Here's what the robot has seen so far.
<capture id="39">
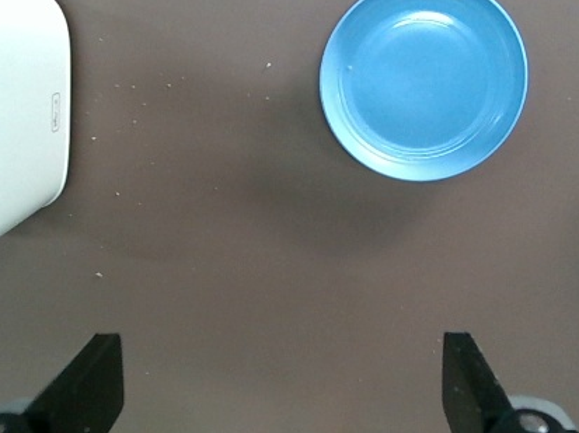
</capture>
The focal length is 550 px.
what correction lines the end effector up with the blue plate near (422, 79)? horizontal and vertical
Right: 0.113m; up: 0.088m.

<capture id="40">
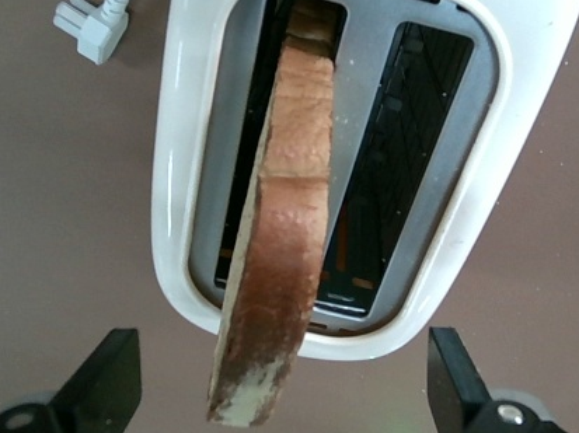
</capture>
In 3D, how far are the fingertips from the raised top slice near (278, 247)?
Approx. 0.051m.

